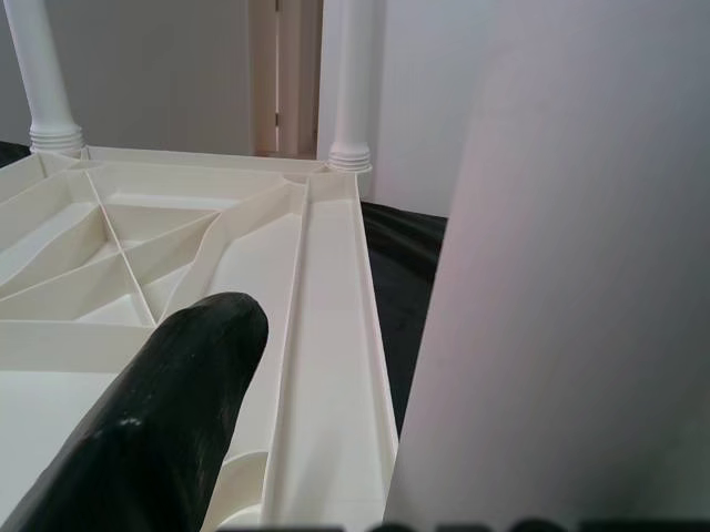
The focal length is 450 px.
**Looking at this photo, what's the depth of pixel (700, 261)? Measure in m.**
0.046

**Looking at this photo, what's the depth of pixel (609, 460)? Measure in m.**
0.057

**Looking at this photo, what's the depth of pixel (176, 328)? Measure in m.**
0.078

